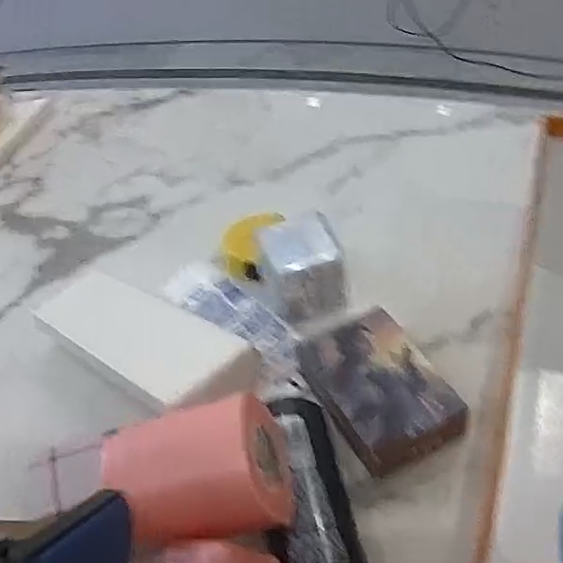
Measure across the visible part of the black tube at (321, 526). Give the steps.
Actual size ~ 3.8 cm
Opposite edges: (270, 542), (353, 517)
Size in pixels = sqrt((353 - 270)**2 + (542 - 517)**2) = 87 px
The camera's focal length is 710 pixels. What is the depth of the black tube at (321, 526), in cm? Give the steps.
Distance = focal length * actual size / size in pixels = 710 * 3.8 / 87 = 31.0 cm
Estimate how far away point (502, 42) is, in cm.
168.3
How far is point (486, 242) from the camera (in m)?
0.49
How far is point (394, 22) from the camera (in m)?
1.73
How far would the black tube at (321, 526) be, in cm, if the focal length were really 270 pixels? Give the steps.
Distance = focal length * actual size / size in pixels = 270 * 3.8 / 87 = 11.8 cm
